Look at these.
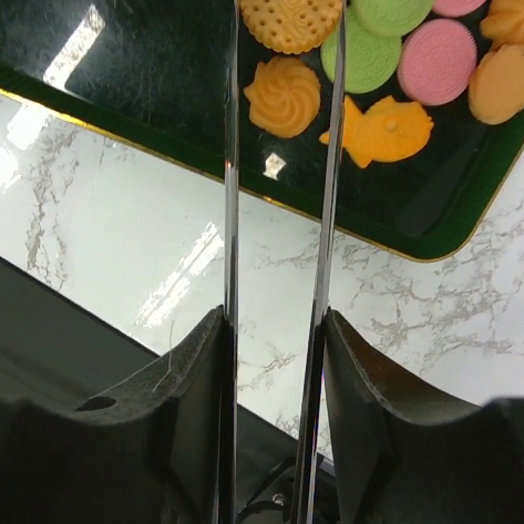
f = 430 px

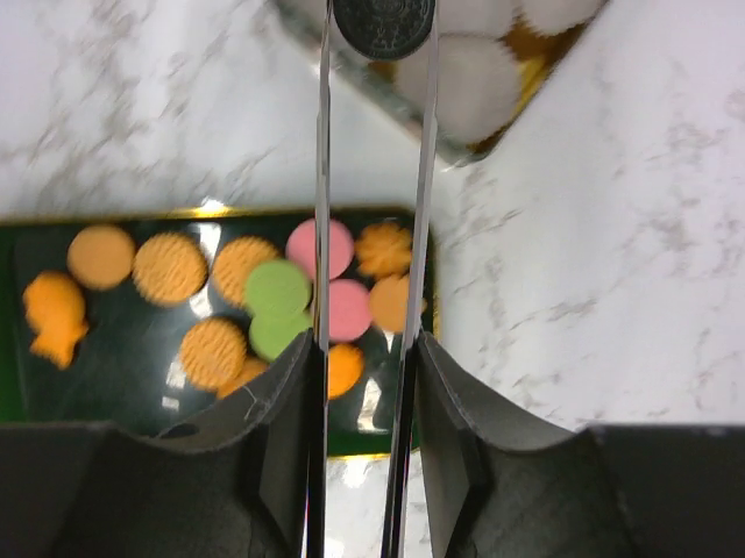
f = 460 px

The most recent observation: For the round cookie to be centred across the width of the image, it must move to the right.
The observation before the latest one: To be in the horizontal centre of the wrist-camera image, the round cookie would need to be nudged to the left.
